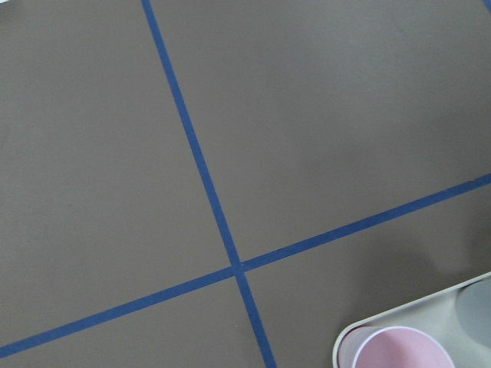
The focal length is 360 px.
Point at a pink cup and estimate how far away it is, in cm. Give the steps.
Position in the image: (396, 346)
Endpoints: (340, 347), (442, 347)
Size in the image = 442 - 340 = 102 px
Actual size ≈ 8.9 cm
Depth = focal length × actual size / size in the image = 360 × 8.9 / 102 = 31.4 cm
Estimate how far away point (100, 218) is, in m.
0.388
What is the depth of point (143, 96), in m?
0.429
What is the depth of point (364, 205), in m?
0.367
